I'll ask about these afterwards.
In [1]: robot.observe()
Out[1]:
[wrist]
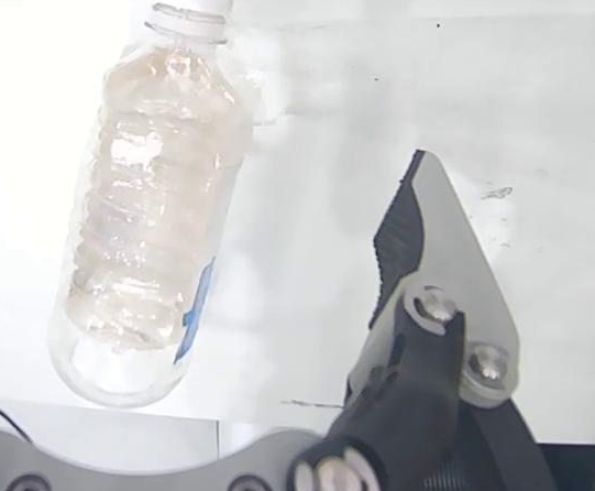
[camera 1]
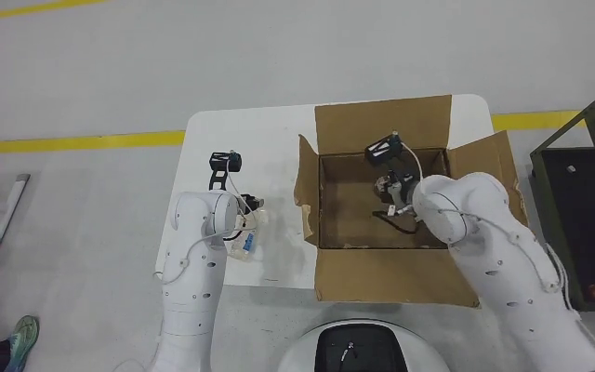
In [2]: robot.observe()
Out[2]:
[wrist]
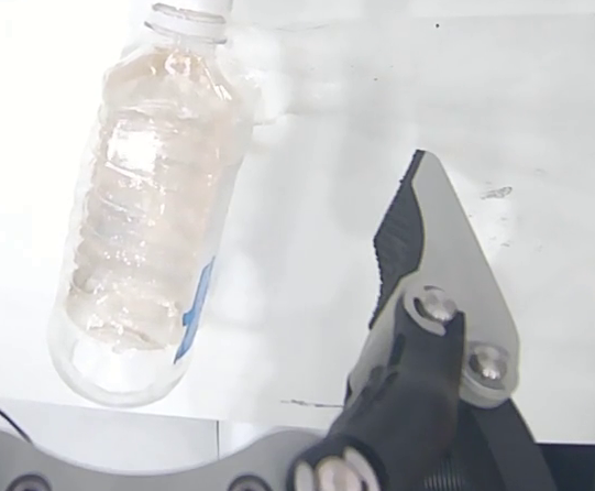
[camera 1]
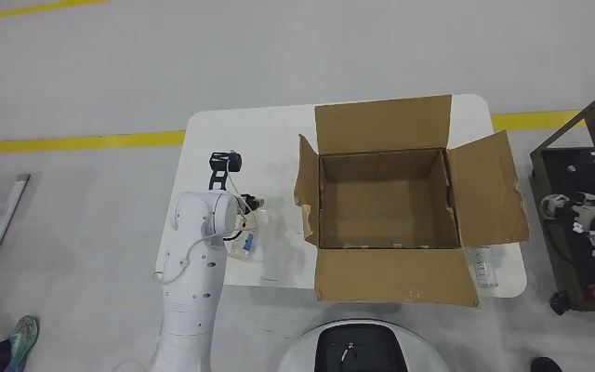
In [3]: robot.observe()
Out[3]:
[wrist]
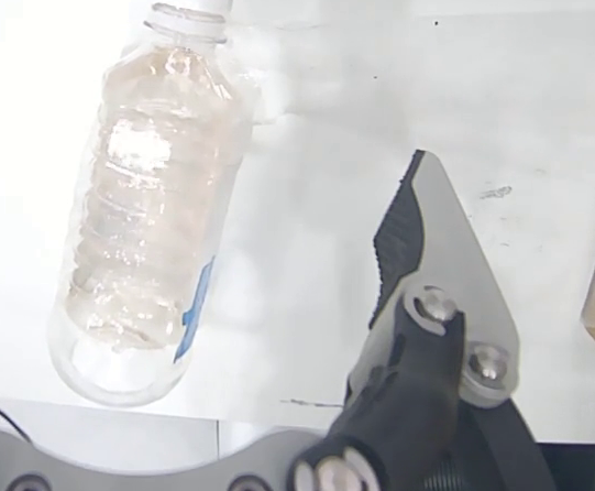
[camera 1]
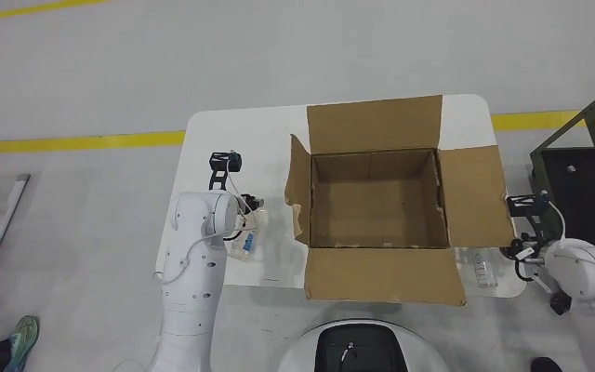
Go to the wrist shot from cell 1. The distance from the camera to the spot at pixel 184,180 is 194 mm.
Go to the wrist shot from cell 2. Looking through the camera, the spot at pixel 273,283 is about 283 mm away.
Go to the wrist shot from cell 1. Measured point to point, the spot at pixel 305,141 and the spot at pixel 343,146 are 17 mm apart.
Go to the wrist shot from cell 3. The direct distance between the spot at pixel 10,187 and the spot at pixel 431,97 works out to 203 mm.
